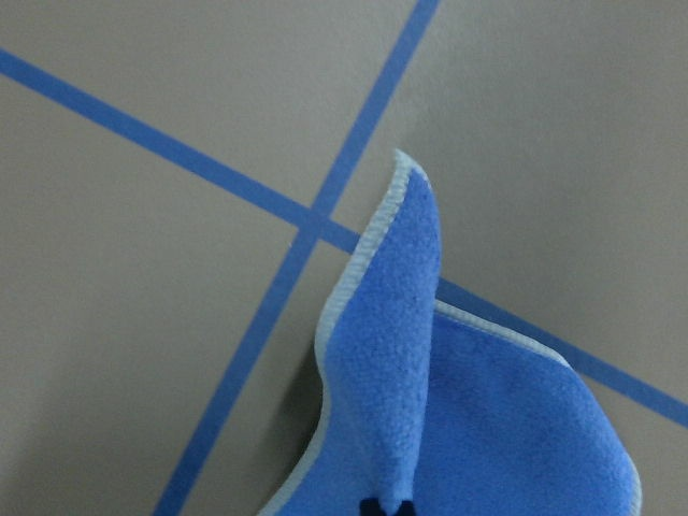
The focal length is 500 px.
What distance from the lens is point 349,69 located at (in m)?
0.239

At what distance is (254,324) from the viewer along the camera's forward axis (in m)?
0.222

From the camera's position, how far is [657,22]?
0.257 meters

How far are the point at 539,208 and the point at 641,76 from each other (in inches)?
3.55

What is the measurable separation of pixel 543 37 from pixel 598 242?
107 millimetres

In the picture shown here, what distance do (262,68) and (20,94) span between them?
0.109 m

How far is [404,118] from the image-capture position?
0.239 metres

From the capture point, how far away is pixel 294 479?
8.37 inches

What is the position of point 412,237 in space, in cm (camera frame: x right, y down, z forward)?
(3.0, -0.9, 22.5)

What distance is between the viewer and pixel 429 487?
0.646 ft

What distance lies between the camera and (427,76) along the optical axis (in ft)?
0.794

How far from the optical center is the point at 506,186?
0.786ft

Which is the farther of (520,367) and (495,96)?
(495,96)

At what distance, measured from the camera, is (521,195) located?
0.240 m

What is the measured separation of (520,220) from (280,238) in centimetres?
11.5

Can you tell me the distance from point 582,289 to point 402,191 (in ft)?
0.322

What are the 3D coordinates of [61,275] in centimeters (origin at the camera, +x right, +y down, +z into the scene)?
(-12.4, 0.8, 21.7)

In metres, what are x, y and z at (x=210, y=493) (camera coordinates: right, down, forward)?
(-0.058, 0.102, 0.212)

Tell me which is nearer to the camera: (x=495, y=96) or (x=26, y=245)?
(x=26, y=245)

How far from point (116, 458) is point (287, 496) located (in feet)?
0.244

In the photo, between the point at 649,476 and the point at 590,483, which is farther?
the point at 649,476
